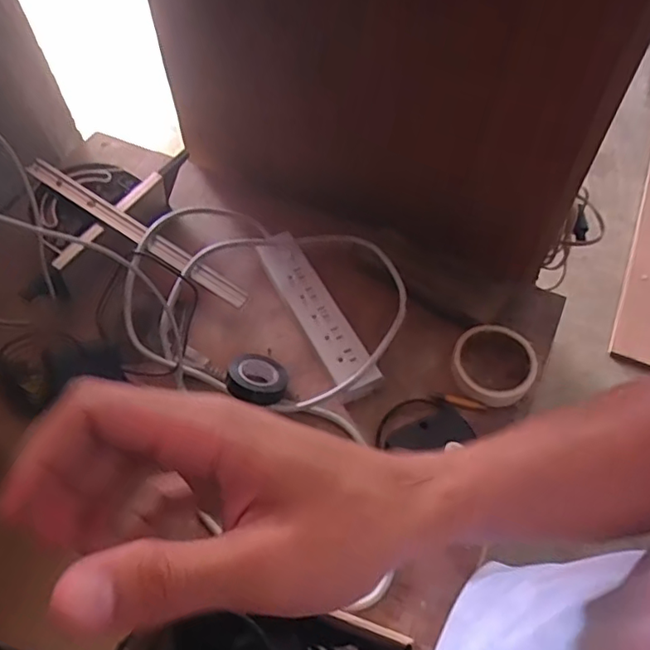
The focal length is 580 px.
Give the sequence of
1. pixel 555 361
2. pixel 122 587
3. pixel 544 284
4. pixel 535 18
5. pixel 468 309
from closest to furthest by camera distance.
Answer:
1. pixel 122 587
2. pixel 535 18
3. pixel 468 309
4. pixel 544 284
5. pixel 555 361

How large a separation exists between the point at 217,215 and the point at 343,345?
10.05 inches

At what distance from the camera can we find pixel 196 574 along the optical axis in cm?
17.3

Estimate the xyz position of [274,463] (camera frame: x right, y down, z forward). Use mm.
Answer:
(-17, 47, 196)

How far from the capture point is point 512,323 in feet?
2.22

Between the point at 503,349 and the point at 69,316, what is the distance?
0.51 metres

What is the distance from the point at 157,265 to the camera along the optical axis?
0.67 meters

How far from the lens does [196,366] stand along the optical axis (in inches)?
25.11

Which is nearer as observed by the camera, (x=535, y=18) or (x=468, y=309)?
(x=535, y=18)

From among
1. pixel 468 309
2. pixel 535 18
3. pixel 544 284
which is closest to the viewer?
pixel 535 18

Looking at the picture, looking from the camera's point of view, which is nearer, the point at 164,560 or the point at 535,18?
the point at 164,560

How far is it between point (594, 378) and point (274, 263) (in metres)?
1.23

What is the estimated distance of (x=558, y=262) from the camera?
1114 mm

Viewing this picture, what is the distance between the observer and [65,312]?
2.322ft

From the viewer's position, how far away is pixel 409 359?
0.67 m

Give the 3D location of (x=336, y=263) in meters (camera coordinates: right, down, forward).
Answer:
(0.014, -0.075, 0.707)

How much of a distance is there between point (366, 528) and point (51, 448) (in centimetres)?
11.0

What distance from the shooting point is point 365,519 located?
19.9 centimetres

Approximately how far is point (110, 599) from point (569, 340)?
5.573 feet

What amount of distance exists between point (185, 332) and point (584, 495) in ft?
1.54

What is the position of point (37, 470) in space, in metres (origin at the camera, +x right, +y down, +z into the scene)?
(-0.097, 0.049, 0.195)

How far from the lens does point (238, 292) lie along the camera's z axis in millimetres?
678

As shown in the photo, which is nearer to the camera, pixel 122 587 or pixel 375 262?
pixel 122 587
